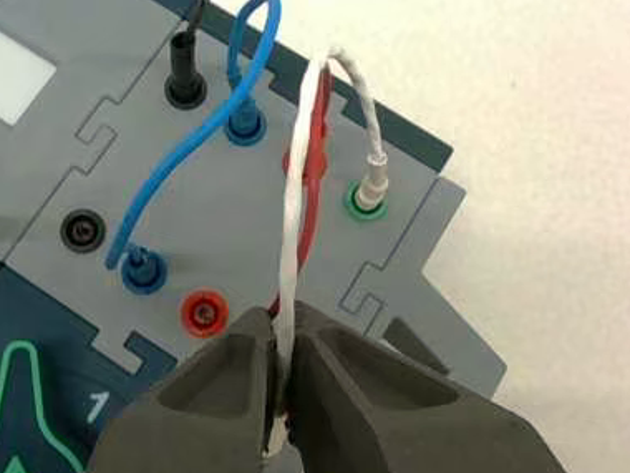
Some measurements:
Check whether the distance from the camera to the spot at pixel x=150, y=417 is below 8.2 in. yes
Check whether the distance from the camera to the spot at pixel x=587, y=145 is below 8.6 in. no
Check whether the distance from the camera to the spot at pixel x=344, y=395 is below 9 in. yes
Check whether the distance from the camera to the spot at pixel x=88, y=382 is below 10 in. yes
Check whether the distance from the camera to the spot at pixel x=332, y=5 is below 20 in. yes
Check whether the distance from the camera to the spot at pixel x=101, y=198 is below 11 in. yes
